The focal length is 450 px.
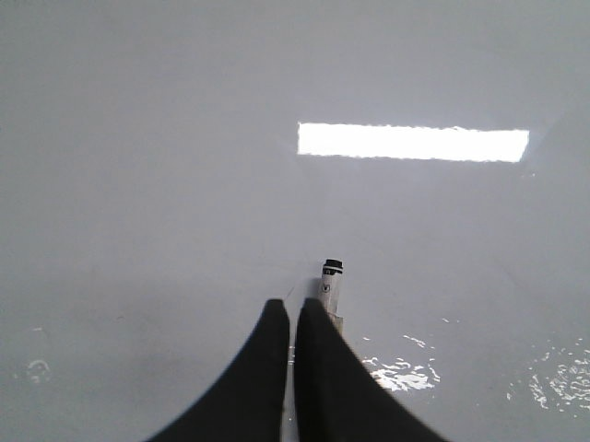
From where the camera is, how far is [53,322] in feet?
1.058

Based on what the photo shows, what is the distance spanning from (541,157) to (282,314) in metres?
0.372

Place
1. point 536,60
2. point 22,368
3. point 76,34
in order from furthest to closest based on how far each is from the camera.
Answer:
point 536,60
point 76,34
point 22,368

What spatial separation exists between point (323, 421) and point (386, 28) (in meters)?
0.407

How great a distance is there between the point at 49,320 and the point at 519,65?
1.453 feet

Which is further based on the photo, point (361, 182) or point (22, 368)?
point (361, 182)

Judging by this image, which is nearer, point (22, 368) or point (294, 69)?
point (22, 368)

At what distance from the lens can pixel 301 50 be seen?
15.85 inches

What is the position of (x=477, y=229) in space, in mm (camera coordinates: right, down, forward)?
(151, 23, 379)

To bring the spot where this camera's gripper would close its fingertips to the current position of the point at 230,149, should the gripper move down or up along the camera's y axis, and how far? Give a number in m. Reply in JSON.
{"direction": "up", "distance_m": 0.076}

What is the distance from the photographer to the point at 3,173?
0.347m

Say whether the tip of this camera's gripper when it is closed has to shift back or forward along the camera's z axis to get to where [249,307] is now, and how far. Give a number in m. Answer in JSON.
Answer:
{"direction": "forward", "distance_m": 0.224}

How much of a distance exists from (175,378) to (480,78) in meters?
0.357

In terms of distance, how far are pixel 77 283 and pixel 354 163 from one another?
23.1 centimetres

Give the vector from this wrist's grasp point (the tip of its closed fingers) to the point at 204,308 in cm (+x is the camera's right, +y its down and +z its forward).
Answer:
(-6.7, 4.6, 22.0)

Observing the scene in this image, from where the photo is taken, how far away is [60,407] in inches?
12.14

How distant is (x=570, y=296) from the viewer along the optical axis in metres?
0.377

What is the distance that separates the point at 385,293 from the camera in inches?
14.07

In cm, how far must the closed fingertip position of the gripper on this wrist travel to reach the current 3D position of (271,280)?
23.4

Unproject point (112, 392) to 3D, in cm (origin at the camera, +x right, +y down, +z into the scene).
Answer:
(-12.6, 13.0, 31.4)

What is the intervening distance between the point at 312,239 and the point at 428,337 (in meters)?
0.117

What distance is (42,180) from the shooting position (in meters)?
0.349

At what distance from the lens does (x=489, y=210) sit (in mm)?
384

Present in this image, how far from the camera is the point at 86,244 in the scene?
1.114 feet

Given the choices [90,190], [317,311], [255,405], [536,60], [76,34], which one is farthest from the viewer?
[536,60]

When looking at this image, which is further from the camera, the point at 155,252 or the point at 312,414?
the point at 155,252

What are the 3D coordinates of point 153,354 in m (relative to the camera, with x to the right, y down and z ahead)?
(-0.101, 0.107, 0.324)
